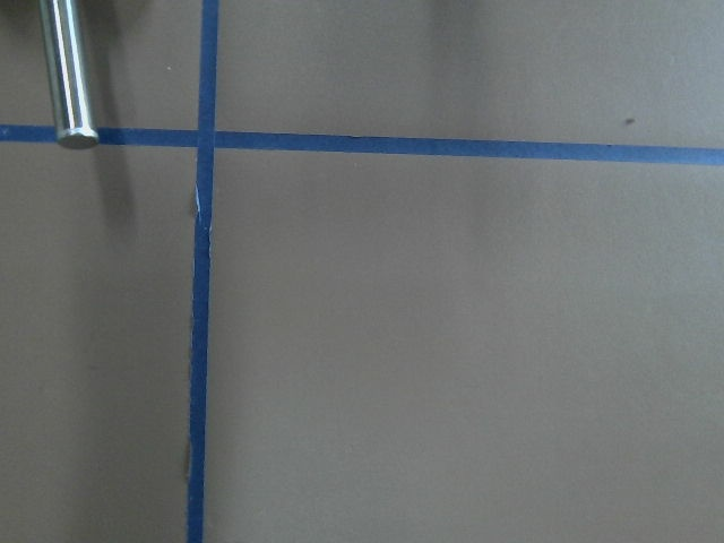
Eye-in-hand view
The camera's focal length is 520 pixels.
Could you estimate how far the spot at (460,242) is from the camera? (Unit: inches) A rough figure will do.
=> 13in
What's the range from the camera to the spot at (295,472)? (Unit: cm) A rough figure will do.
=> 32cm
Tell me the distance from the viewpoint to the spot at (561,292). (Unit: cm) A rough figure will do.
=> 33cm
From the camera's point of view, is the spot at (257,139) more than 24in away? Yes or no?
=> No
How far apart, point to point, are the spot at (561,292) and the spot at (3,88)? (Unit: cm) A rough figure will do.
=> 36cm
